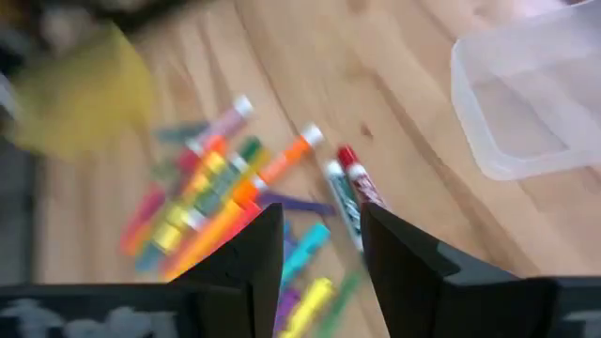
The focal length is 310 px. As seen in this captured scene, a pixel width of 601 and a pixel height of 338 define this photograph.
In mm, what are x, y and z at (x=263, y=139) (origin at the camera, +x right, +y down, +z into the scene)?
(-42, -33, 360)

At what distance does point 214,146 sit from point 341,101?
16.0 cm

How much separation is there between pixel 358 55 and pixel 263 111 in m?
0.132

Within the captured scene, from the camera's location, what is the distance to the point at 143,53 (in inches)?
18.95

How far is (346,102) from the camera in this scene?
13.70 inches

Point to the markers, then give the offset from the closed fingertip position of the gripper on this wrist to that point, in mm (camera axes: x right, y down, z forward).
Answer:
(237, 199), offset (-78, 16, 226)

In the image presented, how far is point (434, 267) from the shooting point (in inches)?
2.55

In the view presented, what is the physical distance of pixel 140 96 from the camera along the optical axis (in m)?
0.424

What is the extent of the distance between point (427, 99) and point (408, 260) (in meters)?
0.288

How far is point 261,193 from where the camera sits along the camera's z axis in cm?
33.4

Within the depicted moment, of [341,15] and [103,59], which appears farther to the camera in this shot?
[103,59]

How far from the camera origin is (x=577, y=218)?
0.816ft

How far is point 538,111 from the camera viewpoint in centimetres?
27.9

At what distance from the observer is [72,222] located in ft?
1.280

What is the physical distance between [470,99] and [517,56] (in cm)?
9.1

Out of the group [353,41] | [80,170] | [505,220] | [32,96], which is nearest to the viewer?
[505,220]

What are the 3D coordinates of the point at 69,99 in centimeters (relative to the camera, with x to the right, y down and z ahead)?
(-37.0, -10.9, 48.9)

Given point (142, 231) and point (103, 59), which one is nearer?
point (142, 231)
